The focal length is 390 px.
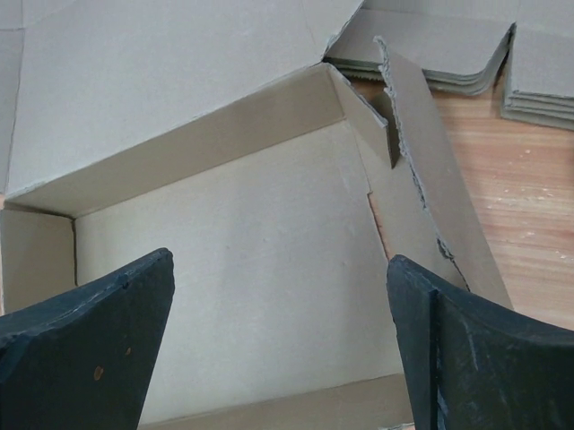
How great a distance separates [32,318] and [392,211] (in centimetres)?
22.2

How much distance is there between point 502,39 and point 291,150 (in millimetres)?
157

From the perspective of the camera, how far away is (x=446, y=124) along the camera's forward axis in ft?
0.863

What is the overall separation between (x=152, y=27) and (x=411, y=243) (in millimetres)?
253

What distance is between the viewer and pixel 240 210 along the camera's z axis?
296 millimetres

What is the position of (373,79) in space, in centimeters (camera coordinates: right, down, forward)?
(6.4, -10.0, 28.2)

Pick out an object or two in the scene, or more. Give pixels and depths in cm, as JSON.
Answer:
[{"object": "lid panel", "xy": [160, 80], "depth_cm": 27.3}]

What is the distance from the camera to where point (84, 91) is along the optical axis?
11.73 inches

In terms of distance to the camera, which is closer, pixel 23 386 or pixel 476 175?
pixel 23 386

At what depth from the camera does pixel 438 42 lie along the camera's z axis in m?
0.247

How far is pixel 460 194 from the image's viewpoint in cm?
20.5

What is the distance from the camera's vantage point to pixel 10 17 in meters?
0.357

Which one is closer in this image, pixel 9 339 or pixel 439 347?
pixel 9 339

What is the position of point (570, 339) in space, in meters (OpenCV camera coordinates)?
(0.048, 0.021, 0.063)

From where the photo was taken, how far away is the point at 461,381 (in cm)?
8.0

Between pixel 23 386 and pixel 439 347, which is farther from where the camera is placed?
pixel 439 347

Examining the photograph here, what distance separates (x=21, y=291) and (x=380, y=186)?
0.889 ft

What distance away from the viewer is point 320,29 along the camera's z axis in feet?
0.763
